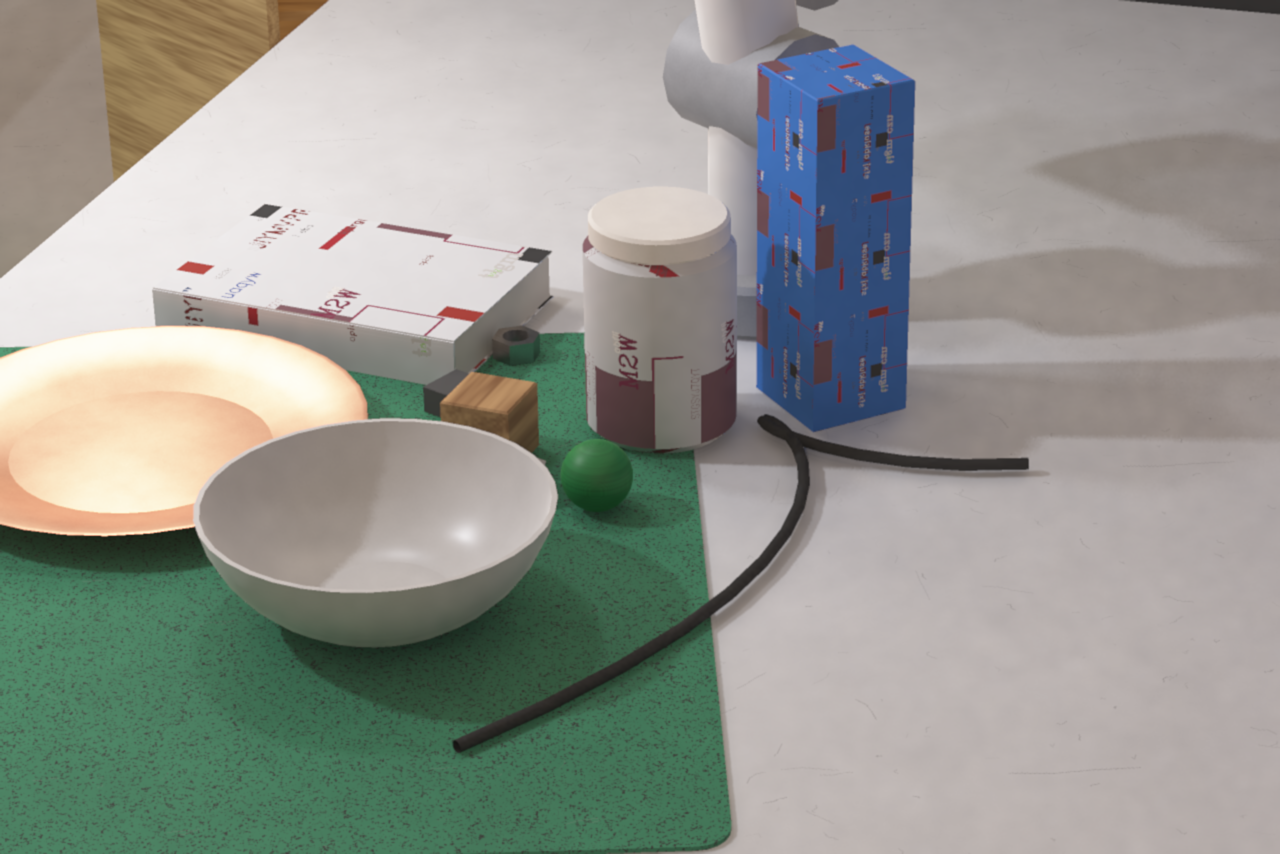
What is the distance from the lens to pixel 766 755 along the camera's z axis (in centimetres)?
150.4

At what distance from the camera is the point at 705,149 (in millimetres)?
2189

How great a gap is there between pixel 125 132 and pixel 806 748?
198.9cm

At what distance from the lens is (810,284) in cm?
176.4

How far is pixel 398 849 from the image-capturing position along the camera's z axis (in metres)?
1.434

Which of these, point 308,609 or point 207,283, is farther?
point 207,283

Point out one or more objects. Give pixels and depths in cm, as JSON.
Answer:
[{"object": "book", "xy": [359, 291], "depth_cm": 190.3}, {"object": "box", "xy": [833, 235], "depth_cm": 175.2}]

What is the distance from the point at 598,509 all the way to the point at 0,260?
196.2cm

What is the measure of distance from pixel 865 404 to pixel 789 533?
6.12 inches

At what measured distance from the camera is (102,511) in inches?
67.58

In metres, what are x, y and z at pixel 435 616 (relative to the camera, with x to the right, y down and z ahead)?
(-0.101, 0.094, 1.545)

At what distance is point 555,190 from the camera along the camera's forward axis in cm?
212.7

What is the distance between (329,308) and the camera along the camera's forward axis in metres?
1.881

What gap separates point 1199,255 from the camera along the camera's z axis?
2.018 meters

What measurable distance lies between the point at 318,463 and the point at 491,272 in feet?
0.932

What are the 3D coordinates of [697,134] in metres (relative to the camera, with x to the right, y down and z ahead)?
(0.041, -0.207, 2.215)

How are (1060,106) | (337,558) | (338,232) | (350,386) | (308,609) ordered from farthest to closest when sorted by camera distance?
(1060,106) → (338,232) → (350,386) → (337,558) → (308,609)

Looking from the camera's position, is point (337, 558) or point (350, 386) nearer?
point (337, 558)
